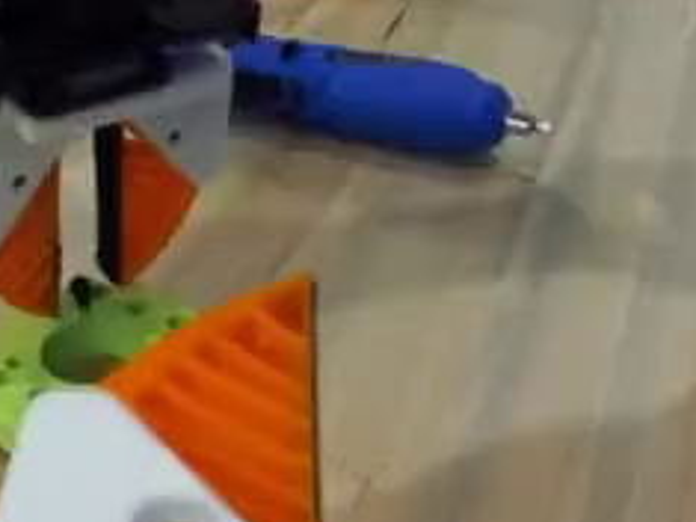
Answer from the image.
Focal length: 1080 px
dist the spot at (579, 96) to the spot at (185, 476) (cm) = 52
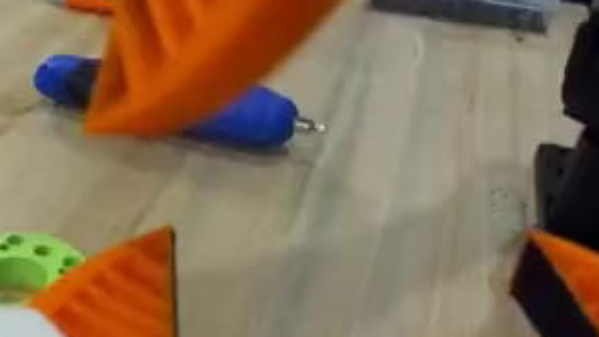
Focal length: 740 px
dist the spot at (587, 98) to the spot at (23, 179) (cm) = 35
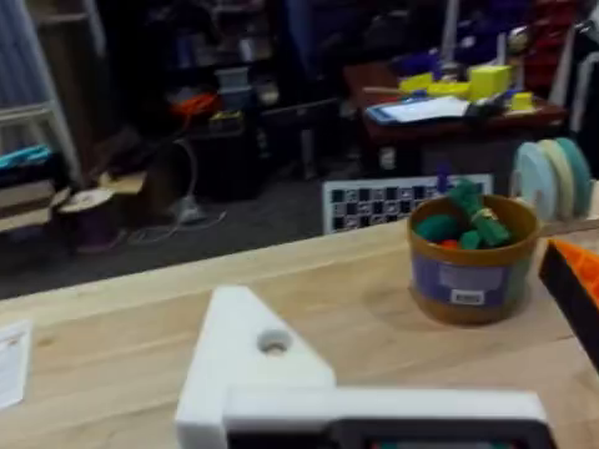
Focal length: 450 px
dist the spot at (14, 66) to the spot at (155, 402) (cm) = 380
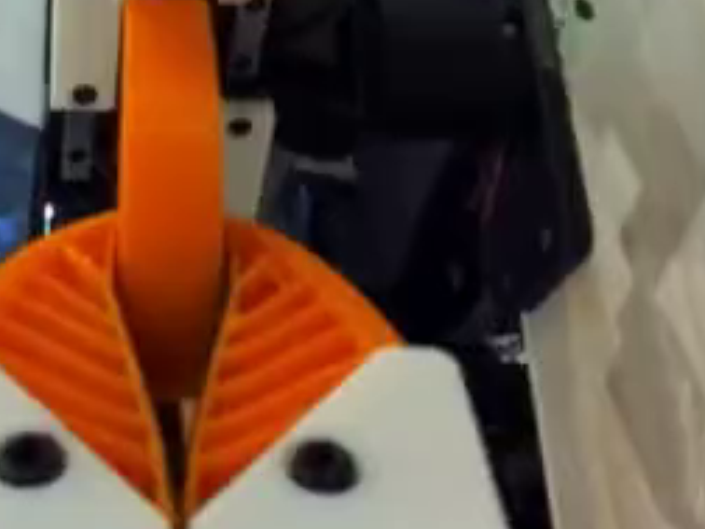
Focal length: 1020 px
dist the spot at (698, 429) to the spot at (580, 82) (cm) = 14
